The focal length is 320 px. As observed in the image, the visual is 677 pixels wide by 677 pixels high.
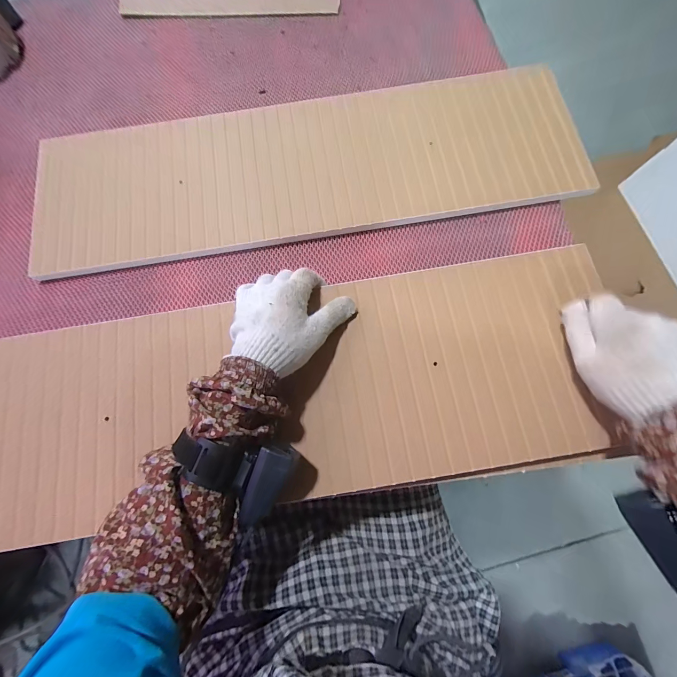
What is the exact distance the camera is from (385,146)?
459 mm

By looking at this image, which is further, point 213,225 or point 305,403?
point 213,225

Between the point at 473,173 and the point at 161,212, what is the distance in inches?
17.33

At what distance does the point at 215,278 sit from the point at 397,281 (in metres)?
0.24

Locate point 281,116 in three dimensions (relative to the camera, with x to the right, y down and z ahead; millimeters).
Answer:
(-86, -333, 477)

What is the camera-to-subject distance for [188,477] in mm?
268

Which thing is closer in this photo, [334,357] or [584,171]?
[334,357]

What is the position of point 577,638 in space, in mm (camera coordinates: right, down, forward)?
(656, 825, 876)

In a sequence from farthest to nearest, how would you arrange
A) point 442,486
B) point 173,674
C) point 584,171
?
1. point 442,486
2. point 584,171
3. point 173,674

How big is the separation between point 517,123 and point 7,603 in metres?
1.63

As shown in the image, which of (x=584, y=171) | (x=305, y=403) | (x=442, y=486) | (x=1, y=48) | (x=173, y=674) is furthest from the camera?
(x=442, y=486)

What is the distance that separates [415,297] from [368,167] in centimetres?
22.7

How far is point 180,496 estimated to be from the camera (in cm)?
26.4

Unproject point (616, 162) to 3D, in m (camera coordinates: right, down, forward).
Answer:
(1.086, -0.689, 1.245)

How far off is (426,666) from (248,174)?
2.079 feet

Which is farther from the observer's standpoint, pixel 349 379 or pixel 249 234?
pixel 249 234

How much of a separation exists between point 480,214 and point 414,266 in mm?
117

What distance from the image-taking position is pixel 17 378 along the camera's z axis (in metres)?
0.37

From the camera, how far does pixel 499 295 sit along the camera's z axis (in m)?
0.55

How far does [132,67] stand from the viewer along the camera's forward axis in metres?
0.53

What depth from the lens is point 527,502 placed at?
986 mm

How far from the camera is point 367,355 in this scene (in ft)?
1.17

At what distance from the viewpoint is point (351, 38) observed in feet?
1.71
